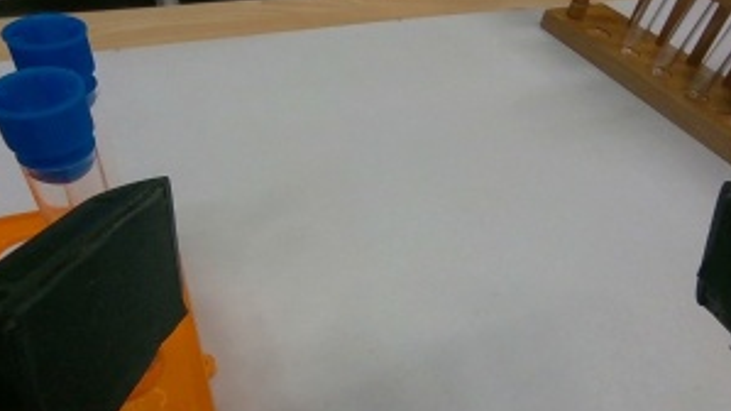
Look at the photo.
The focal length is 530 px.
Is the blue cap at pixel (33, 99) too wide to fit between gripper fingers opened all the way to 40 mm? Reply YES or NO.
NO
Right or left: which way would the blue cap at pixel (33, 99) need to move to be horizontally centred in the frame?
right
